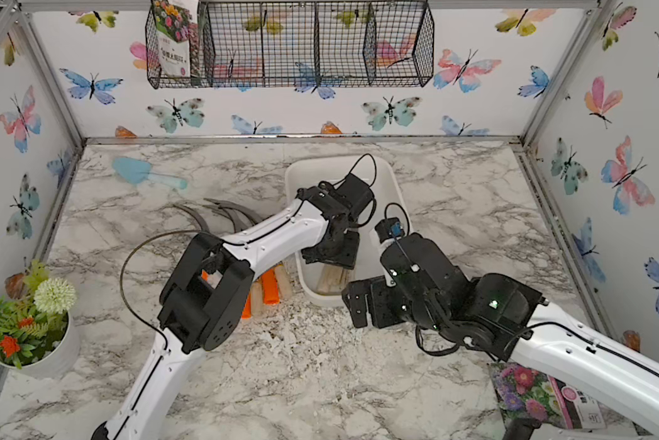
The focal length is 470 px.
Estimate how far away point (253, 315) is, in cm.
91.7
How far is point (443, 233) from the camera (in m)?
1.058
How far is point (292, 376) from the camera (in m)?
0.858
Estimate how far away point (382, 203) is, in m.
1.093
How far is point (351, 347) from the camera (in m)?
0.893
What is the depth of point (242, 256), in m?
0.592
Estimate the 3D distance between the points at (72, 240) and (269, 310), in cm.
46.7
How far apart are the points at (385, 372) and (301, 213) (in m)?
0.380
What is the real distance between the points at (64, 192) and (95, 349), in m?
0.458
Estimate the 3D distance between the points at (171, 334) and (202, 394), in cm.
29.6
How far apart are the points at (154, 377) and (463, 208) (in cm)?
78.7
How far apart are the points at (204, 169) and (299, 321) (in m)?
0.453
